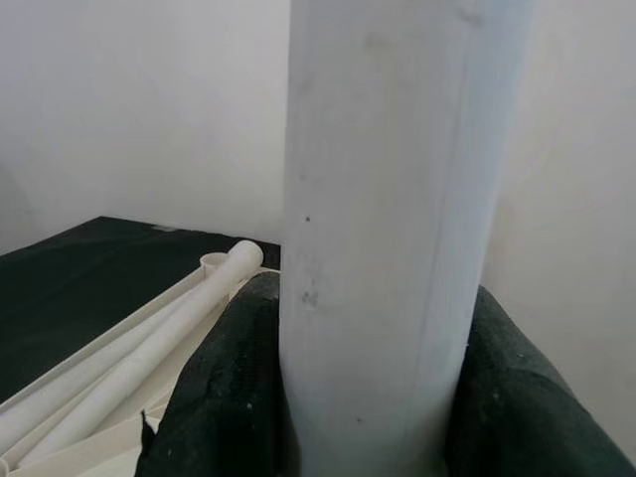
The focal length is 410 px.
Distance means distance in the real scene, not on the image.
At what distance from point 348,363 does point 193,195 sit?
811mm

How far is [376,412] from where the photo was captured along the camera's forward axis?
6.0 centimetres

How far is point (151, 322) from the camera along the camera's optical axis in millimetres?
484

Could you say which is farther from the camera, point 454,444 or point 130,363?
point 130,363

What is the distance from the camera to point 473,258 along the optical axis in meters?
0.058

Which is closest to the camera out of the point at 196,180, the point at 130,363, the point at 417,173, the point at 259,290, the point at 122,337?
the point at 417,173

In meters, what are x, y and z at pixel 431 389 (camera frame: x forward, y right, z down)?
(0.061, 0.017, 0.023)

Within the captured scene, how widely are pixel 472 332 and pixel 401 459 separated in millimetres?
23

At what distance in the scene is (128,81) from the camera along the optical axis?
77.9cm

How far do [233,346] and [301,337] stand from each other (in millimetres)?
12

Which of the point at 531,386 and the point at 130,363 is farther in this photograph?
the point at 130,363

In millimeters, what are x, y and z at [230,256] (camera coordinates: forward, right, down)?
(646, -144, 31)

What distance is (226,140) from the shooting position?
0.763 meters

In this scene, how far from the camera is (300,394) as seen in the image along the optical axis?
0.064 metres

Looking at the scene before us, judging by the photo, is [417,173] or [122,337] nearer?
[417,173]

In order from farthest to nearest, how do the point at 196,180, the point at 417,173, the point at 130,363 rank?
the point at 196,180, the point at 130,363, the point at 417,173

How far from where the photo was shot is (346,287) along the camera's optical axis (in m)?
0.056

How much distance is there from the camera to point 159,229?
2.588 ft

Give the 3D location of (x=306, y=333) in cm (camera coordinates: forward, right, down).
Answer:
(6.0, -0.2, 1.4)

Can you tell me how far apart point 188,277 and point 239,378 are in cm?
57.5

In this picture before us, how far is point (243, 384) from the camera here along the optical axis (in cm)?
5.9

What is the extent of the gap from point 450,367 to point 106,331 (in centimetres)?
50.7

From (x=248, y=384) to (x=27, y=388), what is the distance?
43.7 cm
